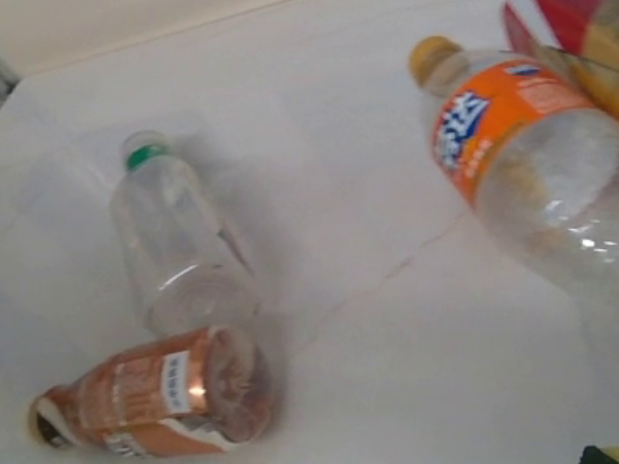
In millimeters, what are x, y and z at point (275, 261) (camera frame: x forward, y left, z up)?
(384, 22, -18)

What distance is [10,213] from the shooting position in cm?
58.0

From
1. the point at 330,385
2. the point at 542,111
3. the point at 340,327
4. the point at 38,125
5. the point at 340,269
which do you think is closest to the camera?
the point at 542,111

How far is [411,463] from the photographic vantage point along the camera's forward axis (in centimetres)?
27.1

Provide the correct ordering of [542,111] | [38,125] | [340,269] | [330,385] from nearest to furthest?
[542,111]
[330,385]
[340,269]
[38,125]

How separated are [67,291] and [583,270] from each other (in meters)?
0.363

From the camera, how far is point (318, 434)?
0.977ft

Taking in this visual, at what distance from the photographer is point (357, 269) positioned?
353 mm

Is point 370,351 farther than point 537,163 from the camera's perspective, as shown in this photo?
Yes

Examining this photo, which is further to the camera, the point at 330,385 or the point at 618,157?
the point at 330,385

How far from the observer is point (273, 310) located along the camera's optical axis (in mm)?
360

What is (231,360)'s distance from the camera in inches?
11.41

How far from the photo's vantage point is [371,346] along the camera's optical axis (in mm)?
317

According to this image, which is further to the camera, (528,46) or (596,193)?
(528,46)

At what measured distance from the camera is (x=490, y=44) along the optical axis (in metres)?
0.426

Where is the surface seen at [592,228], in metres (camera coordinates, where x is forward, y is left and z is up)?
(0.240, -0.105, 0.001)

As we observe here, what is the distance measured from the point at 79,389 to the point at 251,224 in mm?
157

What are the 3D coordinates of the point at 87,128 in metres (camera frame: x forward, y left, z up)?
(0.619, 0.226, 0.105)

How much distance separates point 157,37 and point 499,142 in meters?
0.547

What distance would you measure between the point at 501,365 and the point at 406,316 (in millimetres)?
55

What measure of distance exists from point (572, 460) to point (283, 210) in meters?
0.228

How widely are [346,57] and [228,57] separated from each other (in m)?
0.139

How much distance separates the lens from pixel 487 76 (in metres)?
0.299
